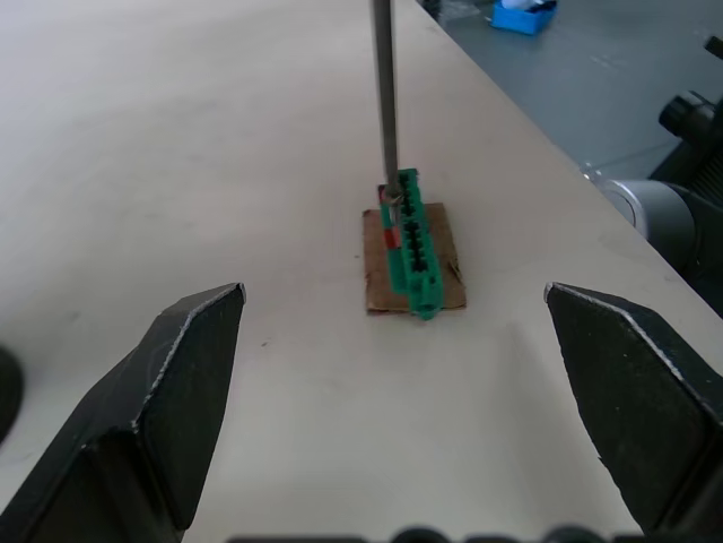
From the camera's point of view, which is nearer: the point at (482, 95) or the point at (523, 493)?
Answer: The point at (523, 493) is in front.
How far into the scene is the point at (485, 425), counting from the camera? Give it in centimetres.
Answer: Roughly 10.8 cm from the viewpoint.
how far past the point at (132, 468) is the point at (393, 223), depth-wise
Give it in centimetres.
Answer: by 7.3 cm
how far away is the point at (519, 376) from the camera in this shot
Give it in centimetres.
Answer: The point at (519, 376) sits about 11.6 cm away.
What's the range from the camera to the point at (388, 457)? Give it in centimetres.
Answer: The camera is 10.6 cm from the point at (388, 457).
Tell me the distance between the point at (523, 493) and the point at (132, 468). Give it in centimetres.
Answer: Approximately 8.0 cm.
